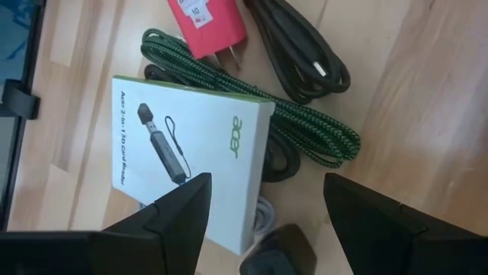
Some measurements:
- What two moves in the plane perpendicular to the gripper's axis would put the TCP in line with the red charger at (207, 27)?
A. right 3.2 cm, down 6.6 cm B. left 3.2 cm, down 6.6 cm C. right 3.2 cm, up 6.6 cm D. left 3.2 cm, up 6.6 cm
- D.
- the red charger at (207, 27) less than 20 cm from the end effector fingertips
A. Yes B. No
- A.
